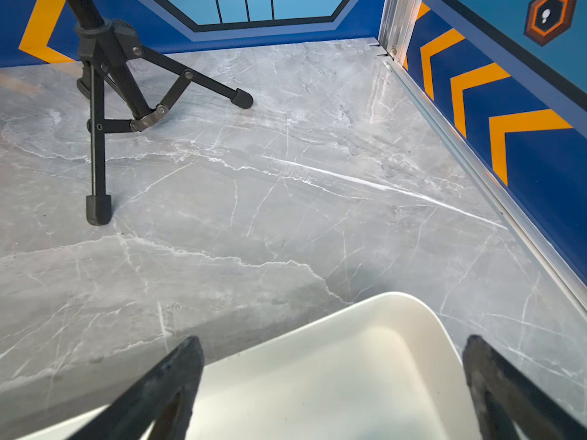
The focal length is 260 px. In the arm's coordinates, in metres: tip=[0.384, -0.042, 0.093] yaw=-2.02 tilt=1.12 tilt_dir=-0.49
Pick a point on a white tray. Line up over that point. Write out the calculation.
White tray: pixel (363, 375)
Where the gripper would land: (324, 376)
Offset right in the image ≈ 0.024 m
Offset up in the image ≈ 0.001 m
Image right, in the arm's axes = (cos(yaw), sin(yaw)) = (cos(-2.02), sin(-2.02)) = (-0.434, -0.901)
Image up, in the arm's axes = (-sin(yaw), cos(yaw)) = (0.901, -0.434)
Move = offset right × image right + offset up × image up = 0.024 × (-0.434, -0.901) + 0.001 × (0.901, -0.434) = (-0.010, -0.022) m
New position = tip + move = (0.384, -0.042) + (-0.010, -0.022) = (0.374, -0.064) m
Distance to move = √((-0.010)² + (-0.022)²) = 0.024 m
Lined up before the move (within 0.02 m)? 0.024 ≥ 0.02, so no
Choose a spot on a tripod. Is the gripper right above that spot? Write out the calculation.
Tripod: pixel (110, 45)
Where the gripper would land: (324, 376)
Offset right in the image ≈ -0.164 m
Offset up in the image ≈ 0.179 m
Image right, in the arm's axes = (cos(yaw), sin(yaw)) = (cos(-2.02), sin(-2.02)) = (-0.434, -0.901)
Image up, in the arm's axes = (-sin(yaw), cos(yaw)) = (0.901, -0.434)
Move = offset right × image right + offset up × image up = -0.164 × (-0.434, -0.901) + 0.179 × (0.901, -0.434) = (0.232, 0.070) m
New position = tip + move = (0.384, -0.042) + (0.232, 0.070) = (0.616, 0.028) m
Distance to move = √(0.232² + 0.070²) = 0.242 m
Lined up (within 0.02 m)? 0.242 ≥ 0.02, so no
